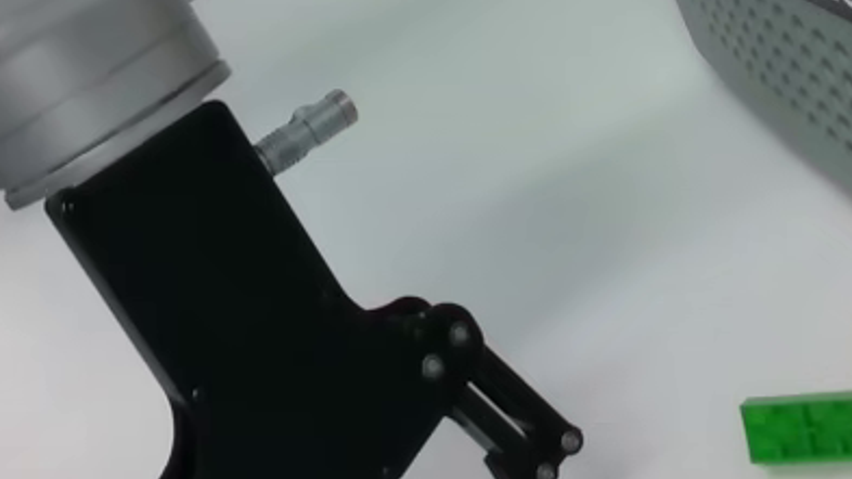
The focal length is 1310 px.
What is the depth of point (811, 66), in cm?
38.4
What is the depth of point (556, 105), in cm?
53.6
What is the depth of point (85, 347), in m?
0.540
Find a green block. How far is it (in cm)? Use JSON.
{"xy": [792, 430], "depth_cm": 35.3}
